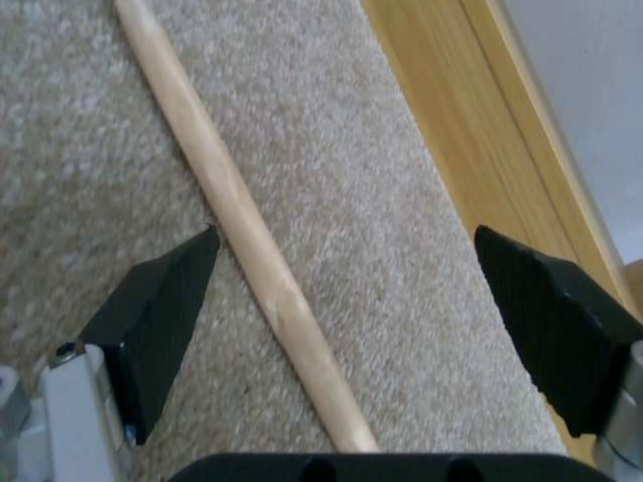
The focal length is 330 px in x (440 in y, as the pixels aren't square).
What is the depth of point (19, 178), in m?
0.103
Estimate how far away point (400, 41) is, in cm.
32.9
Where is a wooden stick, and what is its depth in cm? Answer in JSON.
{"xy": [284, 305], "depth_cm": 13.9}
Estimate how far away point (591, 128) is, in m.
0.759
